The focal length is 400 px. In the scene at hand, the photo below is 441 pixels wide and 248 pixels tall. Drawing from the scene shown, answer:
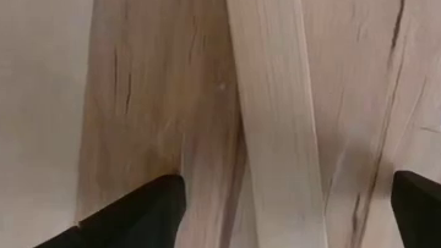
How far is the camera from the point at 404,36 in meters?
0.09

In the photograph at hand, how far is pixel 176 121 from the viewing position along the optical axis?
0.10m

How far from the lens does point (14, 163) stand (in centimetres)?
10.7

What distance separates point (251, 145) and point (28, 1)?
6.1cm

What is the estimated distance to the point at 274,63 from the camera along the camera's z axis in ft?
0.31

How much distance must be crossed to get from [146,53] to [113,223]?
0.04 meters

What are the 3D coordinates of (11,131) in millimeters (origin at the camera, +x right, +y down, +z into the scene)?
(-52, 2, 104)

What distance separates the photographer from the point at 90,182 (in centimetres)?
10.8

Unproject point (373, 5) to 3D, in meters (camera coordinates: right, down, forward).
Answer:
(0.036, -0.028, 0.089)

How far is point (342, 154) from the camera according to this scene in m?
0.10

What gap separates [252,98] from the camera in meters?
0.10

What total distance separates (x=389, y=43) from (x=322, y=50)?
0.02m

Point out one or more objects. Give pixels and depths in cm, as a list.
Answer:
- wooden handle [271, 131]: 9.9 cm

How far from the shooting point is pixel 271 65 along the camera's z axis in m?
0.10

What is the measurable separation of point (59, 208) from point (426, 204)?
9.2 centimetres
